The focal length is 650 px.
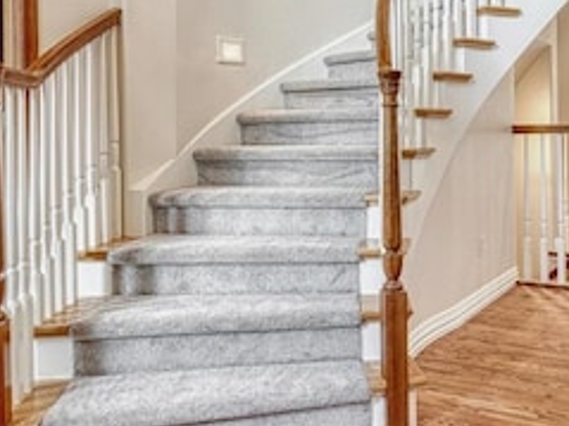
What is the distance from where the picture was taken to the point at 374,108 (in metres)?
3.23

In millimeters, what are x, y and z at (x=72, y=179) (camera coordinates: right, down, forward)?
(-802, -150, 2774)

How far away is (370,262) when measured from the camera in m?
2.56

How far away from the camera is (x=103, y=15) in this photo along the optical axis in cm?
292

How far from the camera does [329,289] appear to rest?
2.65 m

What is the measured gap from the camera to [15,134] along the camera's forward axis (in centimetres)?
234

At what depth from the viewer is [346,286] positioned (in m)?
2.64

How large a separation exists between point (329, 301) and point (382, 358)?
0.30 meters

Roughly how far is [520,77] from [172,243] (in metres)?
5.24

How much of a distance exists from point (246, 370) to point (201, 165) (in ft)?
4.42

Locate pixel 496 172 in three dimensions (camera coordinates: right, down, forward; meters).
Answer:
(1.34, -0.25, 3.93)

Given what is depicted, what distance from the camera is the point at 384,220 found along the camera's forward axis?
2.32m

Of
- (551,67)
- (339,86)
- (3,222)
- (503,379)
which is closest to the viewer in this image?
(3,222)

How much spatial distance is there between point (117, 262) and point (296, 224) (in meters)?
0.72

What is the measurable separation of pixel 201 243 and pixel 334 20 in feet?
6.86

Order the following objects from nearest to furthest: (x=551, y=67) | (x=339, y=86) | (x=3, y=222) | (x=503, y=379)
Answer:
(x=3, y=222) < (x=503, y=379) < (x=339, y=86) < (x=551, y=67)

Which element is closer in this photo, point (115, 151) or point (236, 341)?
point (236, 341)

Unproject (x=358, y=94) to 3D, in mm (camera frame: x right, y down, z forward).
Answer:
(428, -670, 3570)

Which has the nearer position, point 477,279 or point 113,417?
point 113,417

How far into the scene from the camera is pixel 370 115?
3.18m

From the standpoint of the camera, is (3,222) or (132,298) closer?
(3,222)

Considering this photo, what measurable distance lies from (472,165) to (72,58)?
6.97ft

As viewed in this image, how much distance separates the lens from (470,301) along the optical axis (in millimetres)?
3646
